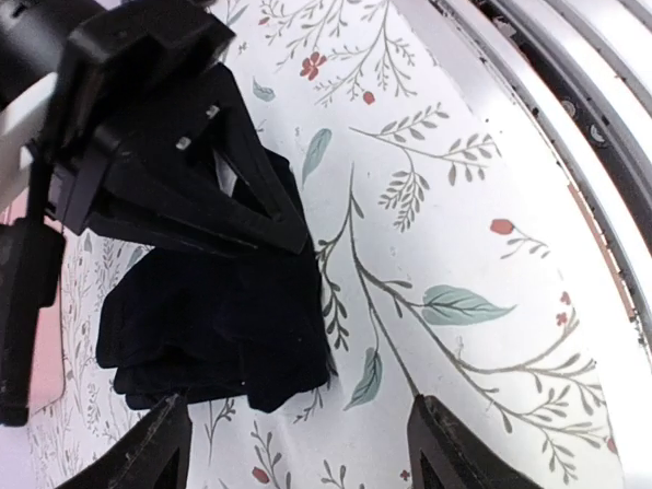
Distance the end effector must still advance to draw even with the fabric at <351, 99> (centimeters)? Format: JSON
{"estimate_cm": 12.2}

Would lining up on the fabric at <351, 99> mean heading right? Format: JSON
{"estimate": true}

